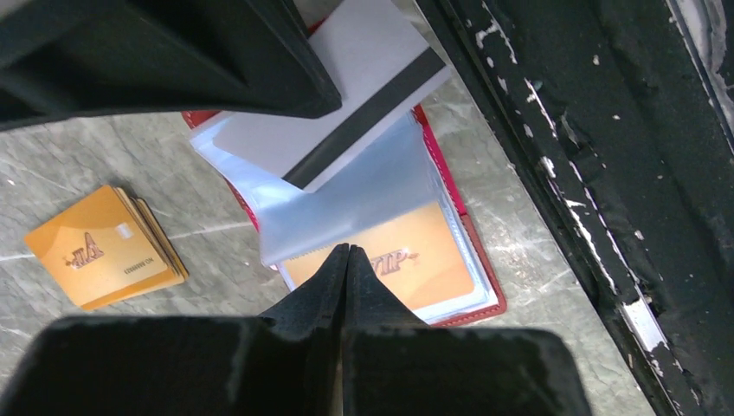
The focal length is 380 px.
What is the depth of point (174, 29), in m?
0.090
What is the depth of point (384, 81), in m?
0.140
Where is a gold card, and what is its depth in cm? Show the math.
Position in the image: (93, 249)
Endpoints: (66, 210), (123, 292)
Apparent size = √((123 − 66)² + (292 − 210)²) = 100 px
Actual size ≈ 5.8 cm
Depth = focal length × actual size ÷ apparent size = 380 × 5.8 ÷ 100 = 22.0 cm
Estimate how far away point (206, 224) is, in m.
0.208
